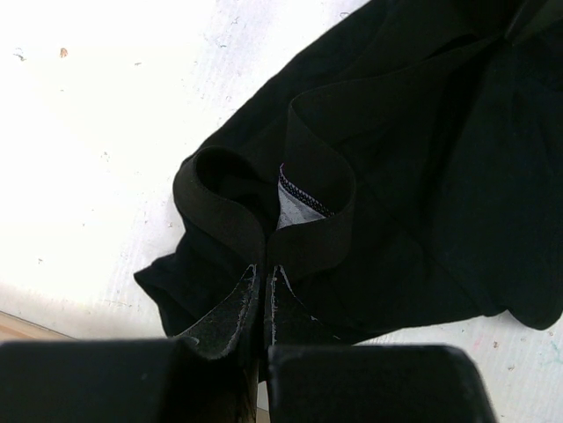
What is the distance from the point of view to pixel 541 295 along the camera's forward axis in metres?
0.185

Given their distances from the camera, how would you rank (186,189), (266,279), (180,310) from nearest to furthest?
1. (266,279)
2. (186,189)
3. (180,310)

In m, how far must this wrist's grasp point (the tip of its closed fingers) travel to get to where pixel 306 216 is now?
0.053

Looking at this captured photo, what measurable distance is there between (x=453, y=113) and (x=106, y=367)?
208 millimetres

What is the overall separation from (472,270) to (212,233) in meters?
0.141

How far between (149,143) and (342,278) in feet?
0.455

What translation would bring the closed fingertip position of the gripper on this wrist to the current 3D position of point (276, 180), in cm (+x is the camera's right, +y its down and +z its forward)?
(0.2, -4.4, 4.8)

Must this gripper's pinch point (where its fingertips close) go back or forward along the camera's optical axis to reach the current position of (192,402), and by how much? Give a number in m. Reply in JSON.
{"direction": "back", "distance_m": 0.109}

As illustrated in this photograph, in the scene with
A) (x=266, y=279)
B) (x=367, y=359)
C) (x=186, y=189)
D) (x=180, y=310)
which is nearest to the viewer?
(x=367, y=359)

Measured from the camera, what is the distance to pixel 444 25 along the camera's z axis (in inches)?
7.28

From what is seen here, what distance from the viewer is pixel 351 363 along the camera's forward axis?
1.27 inches

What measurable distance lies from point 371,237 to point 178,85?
0.146m

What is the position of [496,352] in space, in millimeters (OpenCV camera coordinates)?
(120, 79, 194)

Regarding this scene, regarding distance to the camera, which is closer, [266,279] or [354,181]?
[266,279]

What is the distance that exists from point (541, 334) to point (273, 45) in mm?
229

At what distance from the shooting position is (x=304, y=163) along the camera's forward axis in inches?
7.55

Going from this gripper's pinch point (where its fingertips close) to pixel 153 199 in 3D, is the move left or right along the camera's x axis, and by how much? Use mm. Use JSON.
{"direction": "left", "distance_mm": 71}

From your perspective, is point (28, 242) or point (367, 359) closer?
point (367, 359)

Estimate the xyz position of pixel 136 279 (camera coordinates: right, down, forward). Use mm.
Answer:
(-88, 38, 199)

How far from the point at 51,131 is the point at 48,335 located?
122mm

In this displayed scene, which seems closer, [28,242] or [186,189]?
[186,189]

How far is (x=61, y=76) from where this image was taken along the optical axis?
0.208 meters

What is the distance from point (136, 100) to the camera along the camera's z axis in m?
0.206

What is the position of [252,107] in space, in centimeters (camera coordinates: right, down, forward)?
(-2.1, -6.3, 20.2)

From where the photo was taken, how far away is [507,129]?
0.188 meters

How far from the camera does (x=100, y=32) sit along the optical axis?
8.21 inches

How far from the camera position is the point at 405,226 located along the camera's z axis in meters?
0.194
